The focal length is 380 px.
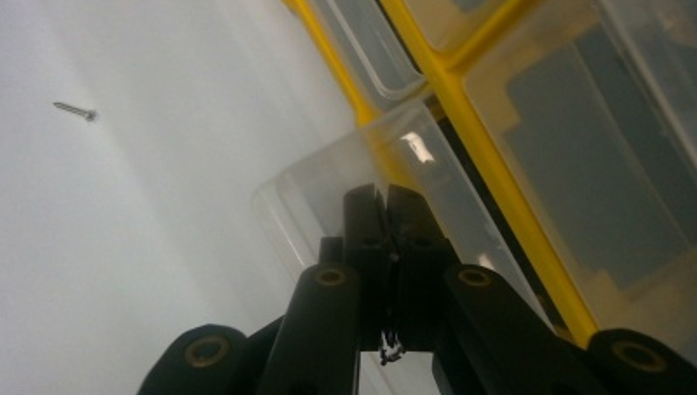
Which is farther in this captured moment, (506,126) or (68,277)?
(68,277)

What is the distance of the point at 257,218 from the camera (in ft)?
0.79

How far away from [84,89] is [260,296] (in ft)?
0.56

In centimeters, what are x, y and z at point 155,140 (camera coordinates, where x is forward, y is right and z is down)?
(23.6, -12.2, -3.6)

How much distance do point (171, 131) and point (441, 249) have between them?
0.21 m

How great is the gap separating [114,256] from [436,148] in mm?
202

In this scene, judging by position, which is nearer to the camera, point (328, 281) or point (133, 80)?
point (328, 281)

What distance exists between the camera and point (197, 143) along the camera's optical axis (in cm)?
24.0

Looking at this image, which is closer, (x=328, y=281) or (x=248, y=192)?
(x=328, y=281)

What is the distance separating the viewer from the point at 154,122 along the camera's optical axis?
0.24 m

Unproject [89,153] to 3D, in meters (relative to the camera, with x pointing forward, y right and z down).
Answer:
(0.231, -0.161, -0.027)

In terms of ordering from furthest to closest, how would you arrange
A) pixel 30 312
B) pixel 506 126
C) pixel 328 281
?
pixel 30 312 > pixel 506 126 > pixel 328 281

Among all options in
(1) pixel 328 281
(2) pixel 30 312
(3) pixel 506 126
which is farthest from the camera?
(2) pixel 30 312

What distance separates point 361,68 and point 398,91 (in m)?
0.07

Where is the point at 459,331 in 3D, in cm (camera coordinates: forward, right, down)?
(6.6, 1.9, 2.3)

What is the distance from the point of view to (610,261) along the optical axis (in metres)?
0.14

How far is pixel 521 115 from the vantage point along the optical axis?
0.448 ft

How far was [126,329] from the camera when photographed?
0.23 m

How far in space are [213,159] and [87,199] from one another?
7.9 cm

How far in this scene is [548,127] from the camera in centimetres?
13.9

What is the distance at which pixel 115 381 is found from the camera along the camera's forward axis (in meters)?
0.22

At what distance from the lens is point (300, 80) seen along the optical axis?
0.824ft

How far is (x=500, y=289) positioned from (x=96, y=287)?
9.56 inches
